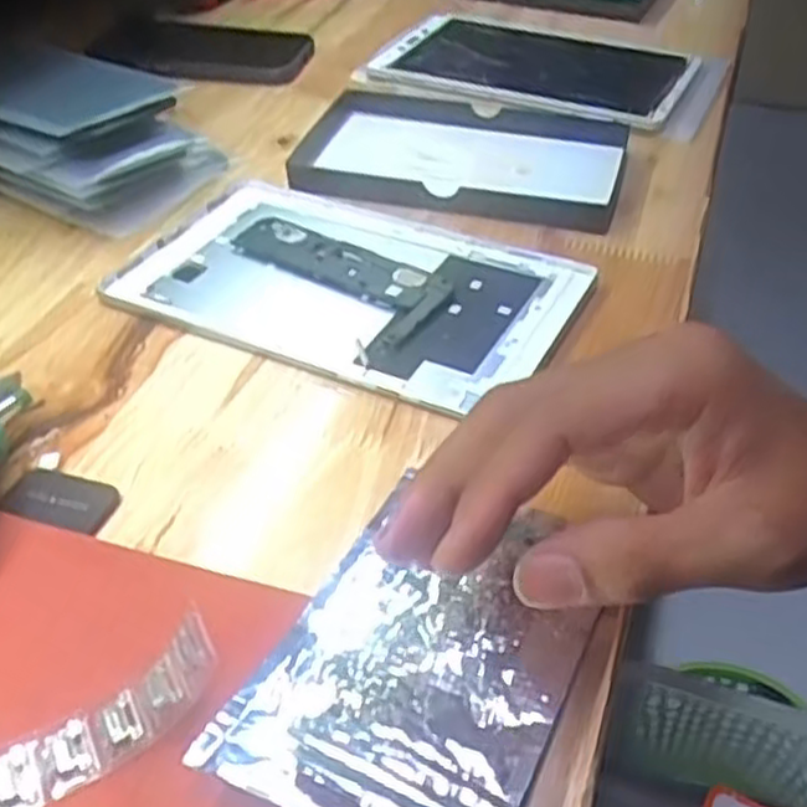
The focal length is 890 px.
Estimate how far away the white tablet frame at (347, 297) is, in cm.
43.1
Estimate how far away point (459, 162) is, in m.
0.513
